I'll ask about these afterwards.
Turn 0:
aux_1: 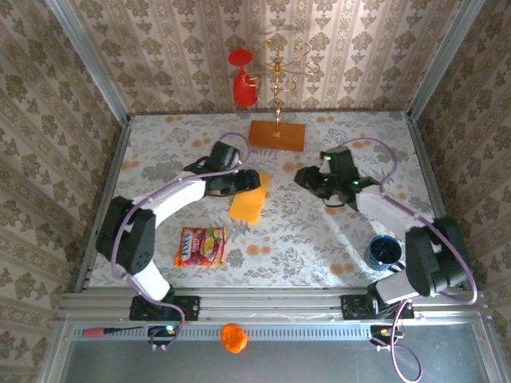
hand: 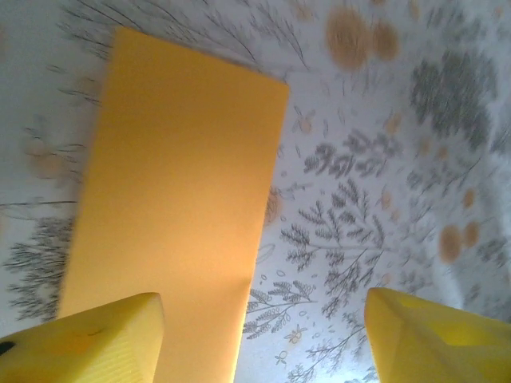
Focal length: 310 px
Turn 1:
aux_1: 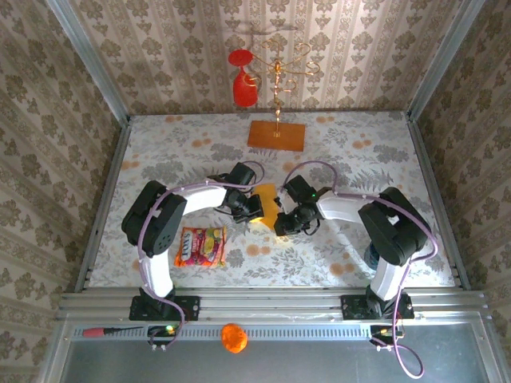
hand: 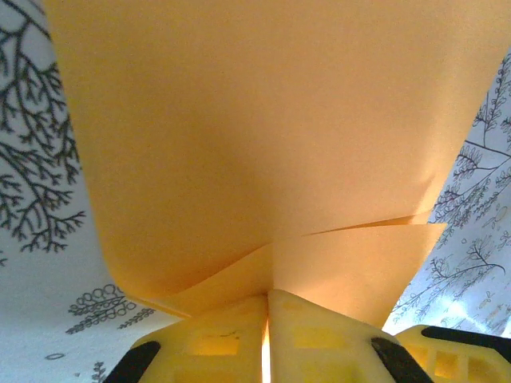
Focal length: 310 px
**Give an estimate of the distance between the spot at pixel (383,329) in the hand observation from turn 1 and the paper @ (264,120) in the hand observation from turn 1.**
0.13 m

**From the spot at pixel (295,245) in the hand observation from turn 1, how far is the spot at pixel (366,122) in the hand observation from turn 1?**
0.04 m

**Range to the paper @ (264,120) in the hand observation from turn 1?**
0.07 m

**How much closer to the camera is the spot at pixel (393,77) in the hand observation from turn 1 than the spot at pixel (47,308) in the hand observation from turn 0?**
0.07 m

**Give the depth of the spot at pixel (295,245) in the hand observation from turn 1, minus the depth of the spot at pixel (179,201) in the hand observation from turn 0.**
-0.08 m

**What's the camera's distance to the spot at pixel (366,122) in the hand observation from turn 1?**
0.08 m

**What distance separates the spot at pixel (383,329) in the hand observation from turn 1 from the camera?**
0.14 m

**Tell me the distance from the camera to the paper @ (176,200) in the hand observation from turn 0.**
0.17 m

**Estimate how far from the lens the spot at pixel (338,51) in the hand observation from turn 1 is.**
0.07 m

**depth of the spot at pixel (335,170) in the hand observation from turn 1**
0.08 m

